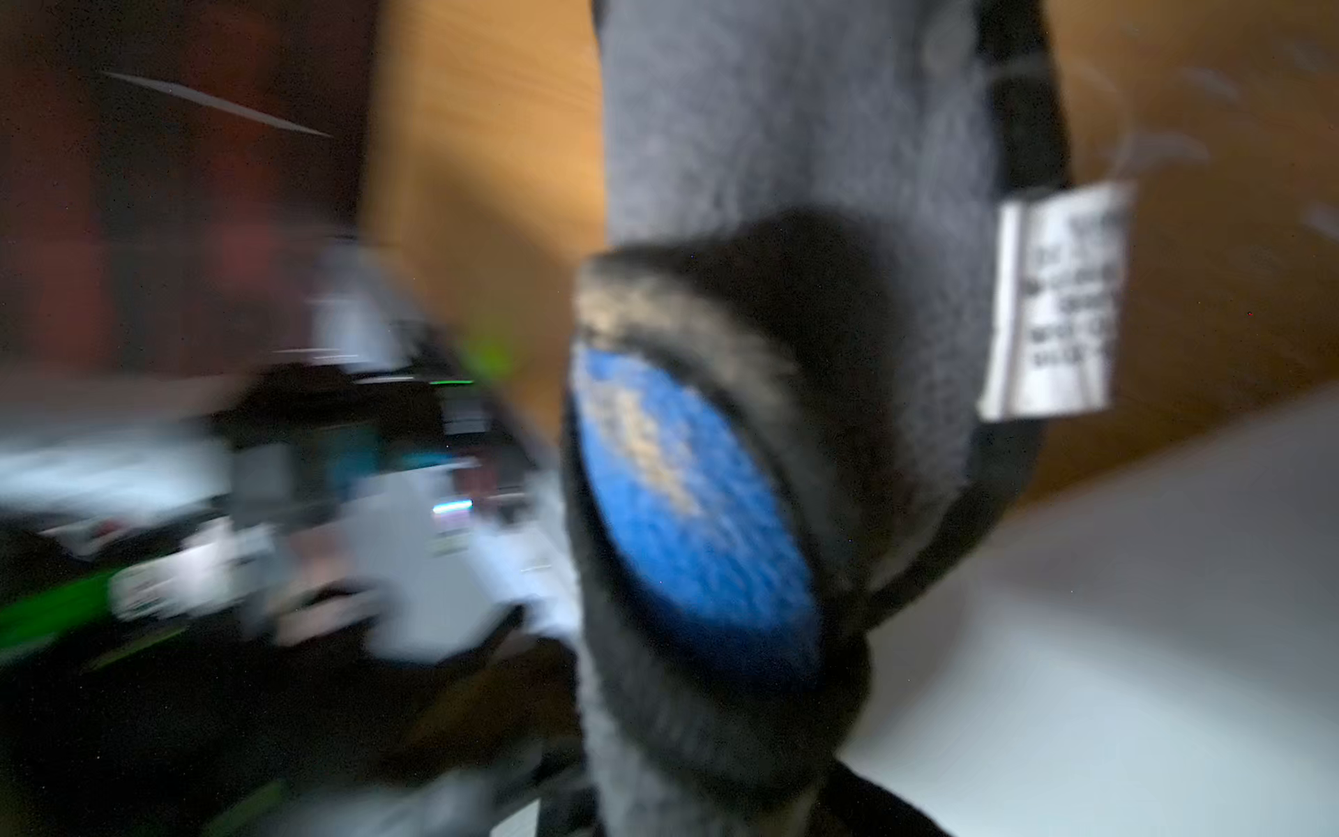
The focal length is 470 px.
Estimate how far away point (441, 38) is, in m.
0.37
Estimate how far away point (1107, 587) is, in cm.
14.9
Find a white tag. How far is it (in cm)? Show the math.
Pixel: (1062, 234)
Edge pixels: (996, 294), (1118, 309)
Size in the image = sqrt((1118 - 996)**2 + (309 - 294)**2) = 123 px
Actual size ~ 1.5 cm
Distance from the camera = focal length * actual size / size in the image = 470 * 1.5 / 123 = 5.7 cm
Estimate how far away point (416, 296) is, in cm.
42.1
